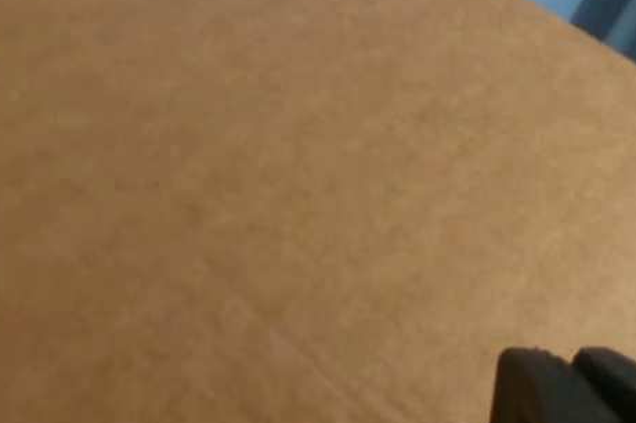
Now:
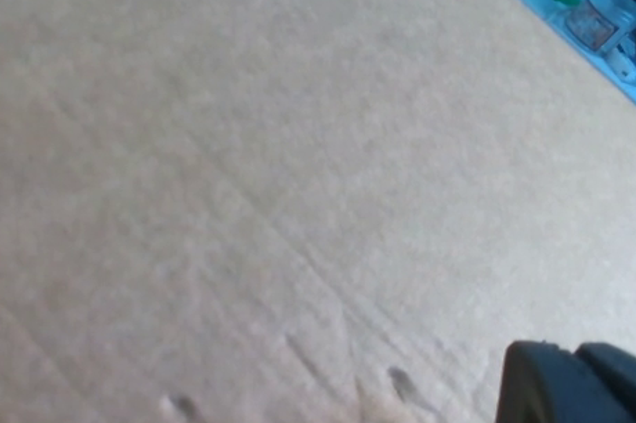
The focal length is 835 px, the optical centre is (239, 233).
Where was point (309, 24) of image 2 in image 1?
[337, 122]
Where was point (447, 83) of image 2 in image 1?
[493, 148]
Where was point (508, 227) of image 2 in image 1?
[554, 292]
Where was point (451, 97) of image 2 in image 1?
[497, 162]
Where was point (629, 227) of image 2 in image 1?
out of view
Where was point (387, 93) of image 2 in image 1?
[420, 174]
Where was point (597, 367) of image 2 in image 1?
on the gripper
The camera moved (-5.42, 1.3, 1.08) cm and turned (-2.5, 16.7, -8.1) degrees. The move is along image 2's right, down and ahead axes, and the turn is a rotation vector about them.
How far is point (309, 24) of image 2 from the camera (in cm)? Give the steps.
Match in image 1: (337, 122)
Lens distortion: small
Without the rotation = (337, 122) rotated by (2.5, -16.7, 8.1) degrees = (110, 82)
Shift in x = 110 − 309 = -199 px
Pixels from centre = 110 − 239 = -129 px
Depth = (focal length × move right − pixels from centre × move ahead) ÷ shift = (835 × (-5.42) − (-129) × 1.08) ÷ (-199) = (-4525.7 − (-139.32)) ÷ (-199) = -4386.38 ÷ (-199) = 22.0 cm
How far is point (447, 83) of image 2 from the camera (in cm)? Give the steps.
Match in image 1: (493, 148)
Lens distortion: small
Without the rotation = (493, 148) rotated by (2.5, -16.7, 8.1) degrees = (255, 134)
Shift in x = 255 − 447 = -192 px
Pixels from centre = 255 − 239 = 16 px
Depth = (focal length × move right − pixels from centre × move ahead) ÷ shift = (835 × (-5.42) − 16 × 1.08) ÷ (-192) = (-4525.7 − 17.28) ÷ (-192) = -4542.98 ÷ (-192) = 23.7 cm
